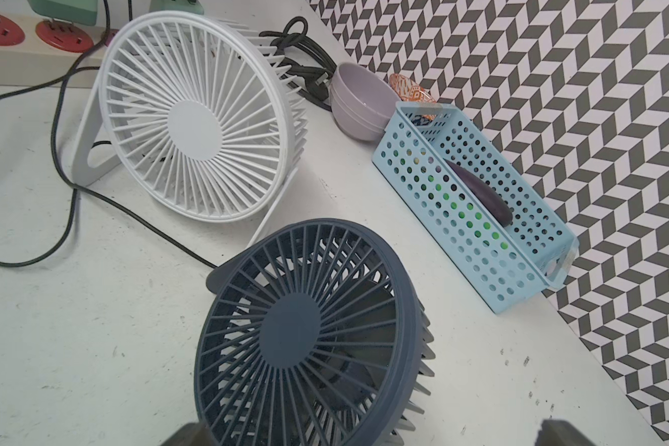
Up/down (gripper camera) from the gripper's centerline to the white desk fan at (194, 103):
up
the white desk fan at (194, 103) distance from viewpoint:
9 inches
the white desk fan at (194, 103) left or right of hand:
left
